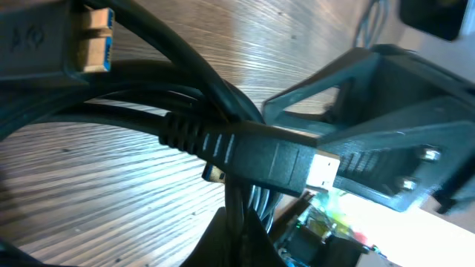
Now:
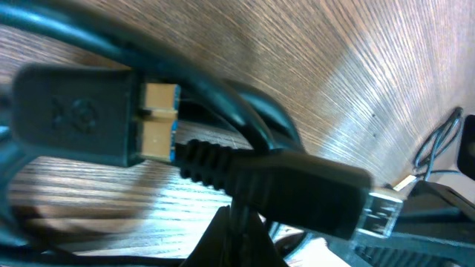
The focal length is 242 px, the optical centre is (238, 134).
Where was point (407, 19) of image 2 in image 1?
out of view
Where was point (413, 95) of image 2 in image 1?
out of view
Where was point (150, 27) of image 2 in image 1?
out of view
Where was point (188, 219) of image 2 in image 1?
[99, 195]
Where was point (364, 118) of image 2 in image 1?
[270, 19]
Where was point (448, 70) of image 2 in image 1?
out of view
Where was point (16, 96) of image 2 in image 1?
out of view
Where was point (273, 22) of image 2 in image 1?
out of view
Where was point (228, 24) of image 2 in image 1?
out of view
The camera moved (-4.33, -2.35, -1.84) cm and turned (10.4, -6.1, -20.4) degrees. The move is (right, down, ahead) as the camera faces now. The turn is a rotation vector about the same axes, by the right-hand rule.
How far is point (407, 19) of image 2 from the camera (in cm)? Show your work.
In image 1: out of view, so can't triangulate
Estimated depth ≈ 16.6 cm
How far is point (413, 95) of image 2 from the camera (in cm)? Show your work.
In image 1: out of view, so can't triangulate
Estimated depth ≈ 25.0 cm
